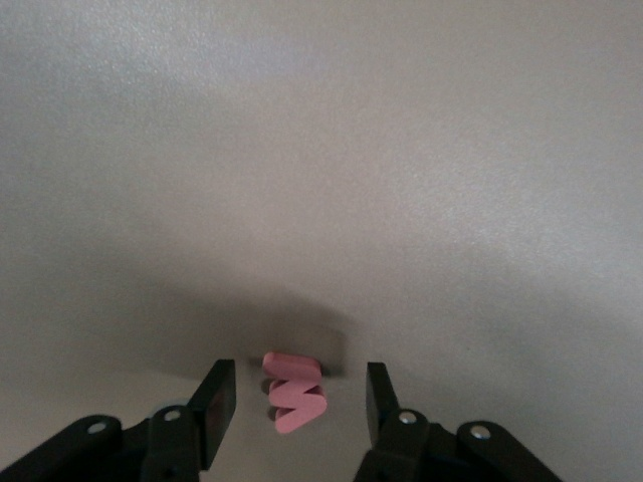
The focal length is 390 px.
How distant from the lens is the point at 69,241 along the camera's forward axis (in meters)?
0.156

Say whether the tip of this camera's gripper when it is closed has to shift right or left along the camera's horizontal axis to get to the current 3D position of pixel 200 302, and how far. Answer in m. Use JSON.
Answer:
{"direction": "left", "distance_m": 0.042}

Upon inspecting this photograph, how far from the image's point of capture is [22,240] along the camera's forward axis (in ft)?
0.506

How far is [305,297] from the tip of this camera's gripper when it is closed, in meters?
0.040

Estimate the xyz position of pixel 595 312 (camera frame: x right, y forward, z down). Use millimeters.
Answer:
(126, 180, 32)

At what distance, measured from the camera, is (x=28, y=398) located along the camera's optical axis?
0.549 ft

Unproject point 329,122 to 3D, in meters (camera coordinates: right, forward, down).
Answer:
(0.002, 0.155, -0.049)

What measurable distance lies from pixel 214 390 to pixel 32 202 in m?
0.104

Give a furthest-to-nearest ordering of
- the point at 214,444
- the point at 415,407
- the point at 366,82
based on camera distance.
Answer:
the point at 415,407 → the point at 366,82 → the point at 214,444

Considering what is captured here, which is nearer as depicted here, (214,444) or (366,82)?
(214,444)

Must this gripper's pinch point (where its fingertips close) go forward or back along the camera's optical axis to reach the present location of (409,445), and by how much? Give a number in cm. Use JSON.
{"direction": "back", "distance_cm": 6.4}

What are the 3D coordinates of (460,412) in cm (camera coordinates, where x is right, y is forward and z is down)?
(6.5, 18.5, 8.0)

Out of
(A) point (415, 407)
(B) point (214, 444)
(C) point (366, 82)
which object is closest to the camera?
(B) point (214, 444)

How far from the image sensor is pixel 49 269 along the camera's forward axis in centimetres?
15.7

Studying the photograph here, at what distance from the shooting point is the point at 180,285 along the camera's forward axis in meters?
0.163

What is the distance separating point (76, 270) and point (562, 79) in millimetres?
214

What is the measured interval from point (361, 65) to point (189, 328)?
129mm

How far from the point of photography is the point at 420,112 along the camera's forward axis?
0.157 m

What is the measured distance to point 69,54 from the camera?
0.143 meters

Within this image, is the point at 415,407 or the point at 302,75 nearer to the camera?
the point at 302,75

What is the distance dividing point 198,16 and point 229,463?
19.1cm

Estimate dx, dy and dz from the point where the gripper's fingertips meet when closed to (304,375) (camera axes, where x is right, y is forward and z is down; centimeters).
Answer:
(0.2, 0.3, -0.7)

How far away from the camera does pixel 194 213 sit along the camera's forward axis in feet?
0.516

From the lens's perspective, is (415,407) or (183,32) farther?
(415,407)

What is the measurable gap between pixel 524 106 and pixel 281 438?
0.592 ft

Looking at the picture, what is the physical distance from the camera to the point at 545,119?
161mm

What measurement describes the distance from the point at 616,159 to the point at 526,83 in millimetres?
53
